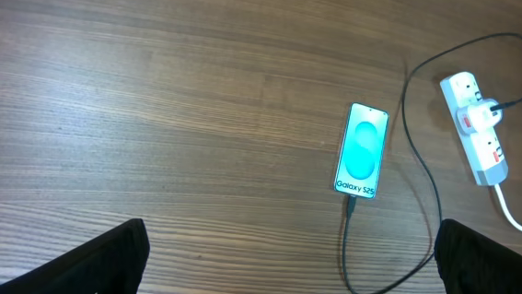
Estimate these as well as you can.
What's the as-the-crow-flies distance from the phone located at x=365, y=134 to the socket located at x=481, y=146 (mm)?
221 millimetres
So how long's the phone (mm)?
143 millimetres
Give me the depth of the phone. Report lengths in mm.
487 millimetres
